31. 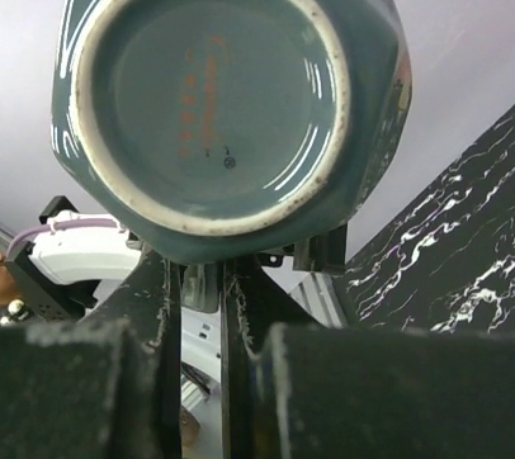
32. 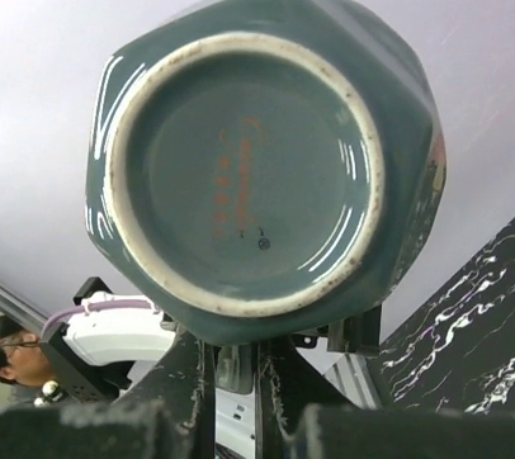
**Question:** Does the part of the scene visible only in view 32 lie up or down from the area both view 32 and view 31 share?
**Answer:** up

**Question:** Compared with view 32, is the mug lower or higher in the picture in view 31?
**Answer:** higher

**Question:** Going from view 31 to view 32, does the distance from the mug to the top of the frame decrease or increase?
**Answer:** increase

